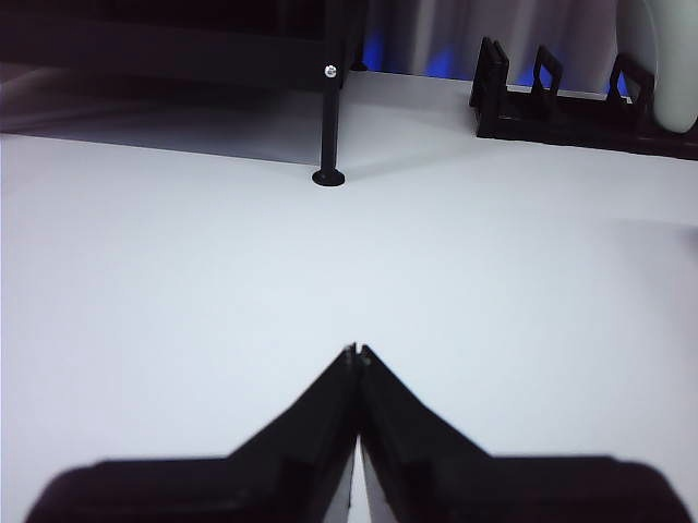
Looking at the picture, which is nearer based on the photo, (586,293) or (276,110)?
(586,293)

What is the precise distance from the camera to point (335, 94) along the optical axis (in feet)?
1.241

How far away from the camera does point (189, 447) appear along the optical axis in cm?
21.8

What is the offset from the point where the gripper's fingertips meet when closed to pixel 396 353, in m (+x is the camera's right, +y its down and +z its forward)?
(0.022, 0.023, 0.139)

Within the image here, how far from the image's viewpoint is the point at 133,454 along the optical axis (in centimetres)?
21.4

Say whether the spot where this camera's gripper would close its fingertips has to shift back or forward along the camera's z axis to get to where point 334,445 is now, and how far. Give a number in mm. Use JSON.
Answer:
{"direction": "back", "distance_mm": 42}

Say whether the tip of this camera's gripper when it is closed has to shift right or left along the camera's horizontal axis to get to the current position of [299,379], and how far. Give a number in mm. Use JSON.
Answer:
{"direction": "left", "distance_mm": 29}

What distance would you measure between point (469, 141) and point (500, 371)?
0.331m

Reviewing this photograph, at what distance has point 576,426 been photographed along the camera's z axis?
0.242 m

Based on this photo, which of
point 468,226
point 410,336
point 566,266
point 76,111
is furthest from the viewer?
point 76,111

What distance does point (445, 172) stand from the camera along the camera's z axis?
18.31 inches

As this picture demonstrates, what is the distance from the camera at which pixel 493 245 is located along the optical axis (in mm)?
369

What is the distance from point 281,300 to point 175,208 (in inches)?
5.40

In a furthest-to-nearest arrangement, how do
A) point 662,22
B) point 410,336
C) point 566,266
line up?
point 662,22, point 566,266, point 410,336

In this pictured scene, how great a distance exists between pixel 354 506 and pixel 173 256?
0.204 metres

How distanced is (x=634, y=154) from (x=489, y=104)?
0.542 ft

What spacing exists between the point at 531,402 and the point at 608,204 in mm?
255

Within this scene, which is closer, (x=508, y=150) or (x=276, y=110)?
(x=508, y=150)

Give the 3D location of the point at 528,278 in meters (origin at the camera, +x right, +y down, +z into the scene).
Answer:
(0.116, 0.011, 0.337)

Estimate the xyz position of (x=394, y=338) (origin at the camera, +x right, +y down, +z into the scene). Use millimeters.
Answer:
(21, 43, 281)

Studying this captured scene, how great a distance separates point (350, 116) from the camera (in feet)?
1.883

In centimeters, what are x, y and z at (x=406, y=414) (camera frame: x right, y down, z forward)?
(0.9, 2.8, 9.2)

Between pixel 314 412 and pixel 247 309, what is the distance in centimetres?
20.8

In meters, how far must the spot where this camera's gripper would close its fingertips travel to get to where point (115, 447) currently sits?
0.144

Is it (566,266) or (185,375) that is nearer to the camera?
(185,375)

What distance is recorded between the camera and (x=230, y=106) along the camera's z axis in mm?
567

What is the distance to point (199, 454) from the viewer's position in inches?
8.49
